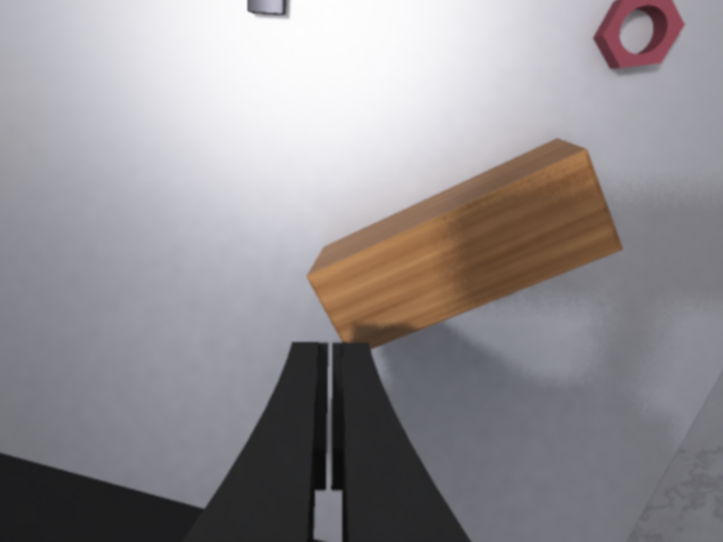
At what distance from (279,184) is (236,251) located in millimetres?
32

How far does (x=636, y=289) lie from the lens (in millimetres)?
197

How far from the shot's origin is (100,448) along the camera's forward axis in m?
0.24

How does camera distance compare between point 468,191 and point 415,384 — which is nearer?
point 468,191

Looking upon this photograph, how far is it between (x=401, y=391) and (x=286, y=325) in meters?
0.05

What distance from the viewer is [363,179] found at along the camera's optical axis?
7.62 inches

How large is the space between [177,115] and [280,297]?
0.253ft

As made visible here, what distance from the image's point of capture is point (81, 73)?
0.19 metres

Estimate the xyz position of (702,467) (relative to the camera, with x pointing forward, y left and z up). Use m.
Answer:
(1.088, -0.684, -0.395)

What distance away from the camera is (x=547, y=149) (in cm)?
17.3

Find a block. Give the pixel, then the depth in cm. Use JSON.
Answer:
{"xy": [467, 245], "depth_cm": 16.0}

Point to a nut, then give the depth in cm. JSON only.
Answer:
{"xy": [660, 35], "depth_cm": 16.5}

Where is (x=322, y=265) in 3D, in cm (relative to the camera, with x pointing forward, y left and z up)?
(17.2, 1.3, 0.2)

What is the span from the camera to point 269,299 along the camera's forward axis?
212mm

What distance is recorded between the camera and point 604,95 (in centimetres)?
17.8

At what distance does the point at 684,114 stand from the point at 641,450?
12.9 cm

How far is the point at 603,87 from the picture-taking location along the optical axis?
0.580 feet
